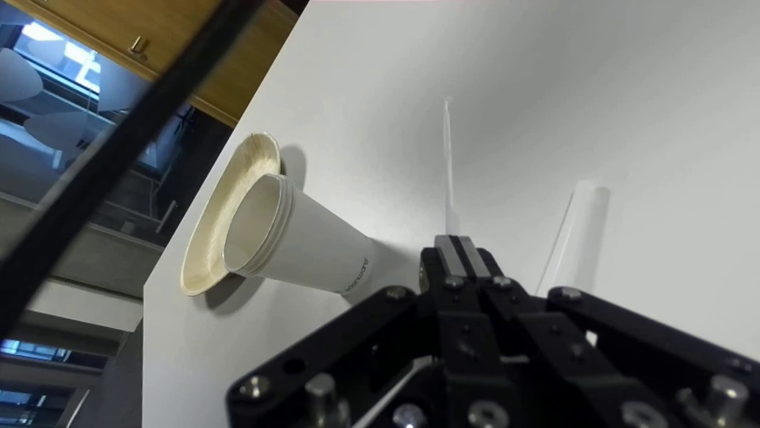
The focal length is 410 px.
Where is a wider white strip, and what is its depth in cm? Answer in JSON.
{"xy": [579, 234], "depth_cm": 21.6}
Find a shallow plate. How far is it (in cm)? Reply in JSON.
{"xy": [205, 252], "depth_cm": 62.0}
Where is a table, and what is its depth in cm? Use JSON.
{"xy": [671, 89], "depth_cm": 21.2}
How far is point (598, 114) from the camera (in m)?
0.236
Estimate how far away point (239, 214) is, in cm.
32.1
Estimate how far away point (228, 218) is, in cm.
62.3
